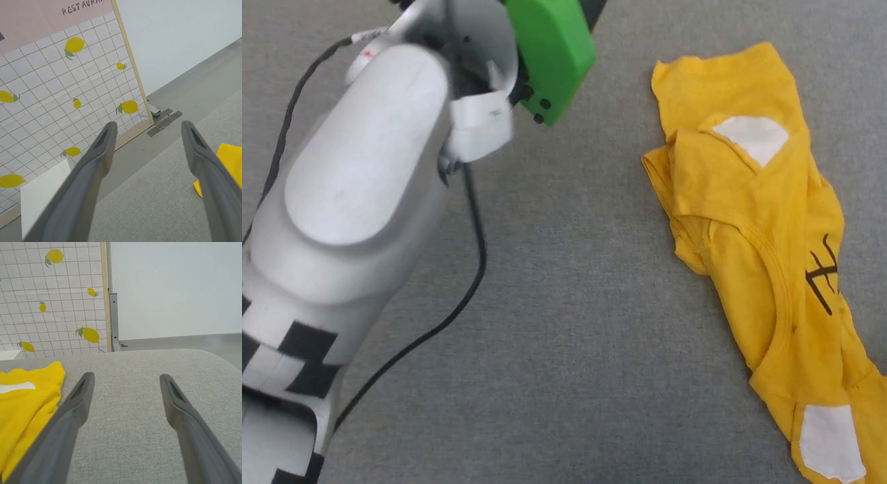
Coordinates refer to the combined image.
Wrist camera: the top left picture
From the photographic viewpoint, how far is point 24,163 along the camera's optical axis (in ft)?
2.351

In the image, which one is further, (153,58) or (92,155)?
(153,58)

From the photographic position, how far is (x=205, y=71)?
1192mm

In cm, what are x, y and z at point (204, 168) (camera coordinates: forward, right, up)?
(7.0, 3.7, -2.2)

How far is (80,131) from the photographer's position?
76.8 cm

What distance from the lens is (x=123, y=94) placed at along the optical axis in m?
0.777

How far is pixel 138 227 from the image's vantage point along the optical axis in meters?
0.277

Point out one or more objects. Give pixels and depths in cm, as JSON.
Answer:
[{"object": "lemon-print tiled partition", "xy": [29, 100], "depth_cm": 61.4}, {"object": "white box", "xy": [42, 191], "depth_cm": 71.0}]

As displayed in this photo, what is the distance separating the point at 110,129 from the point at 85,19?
59.7 cm

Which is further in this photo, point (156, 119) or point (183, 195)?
point (156, 119)

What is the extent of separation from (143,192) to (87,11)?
58.5 centimetres

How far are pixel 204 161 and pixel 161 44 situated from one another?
3.357 feet

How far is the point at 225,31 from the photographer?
114.9cm

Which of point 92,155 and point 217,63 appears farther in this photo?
point 217,63

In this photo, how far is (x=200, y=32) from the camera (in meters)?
1.042

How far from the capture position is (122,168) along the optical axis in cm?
83.9

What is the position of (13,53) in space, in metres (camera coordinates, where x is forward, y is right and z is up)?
(0.530, -0.328, 0.209)

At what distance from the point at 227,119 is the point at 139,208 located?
295 millimetres
